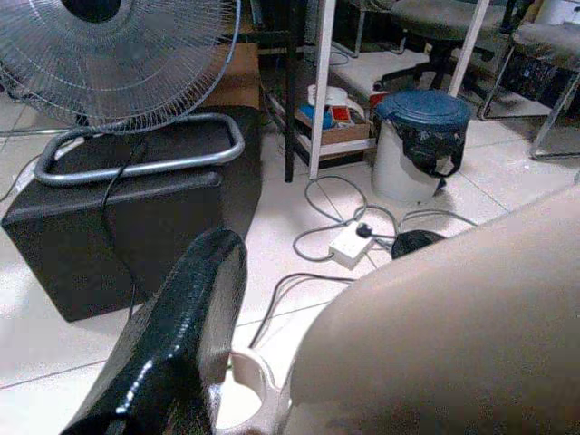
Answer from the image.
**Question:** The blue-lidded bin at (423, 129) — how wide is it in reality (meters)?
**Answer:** 0.238 m

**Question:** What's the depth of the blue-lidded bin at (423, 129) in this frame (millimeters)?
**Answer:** 985 mm

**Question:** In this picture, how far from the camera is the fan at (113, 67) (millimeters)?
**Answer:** 616 mm

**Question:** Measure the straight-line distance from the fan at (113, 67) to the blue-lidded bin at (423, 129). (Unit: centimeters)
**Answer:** 75.4 cm

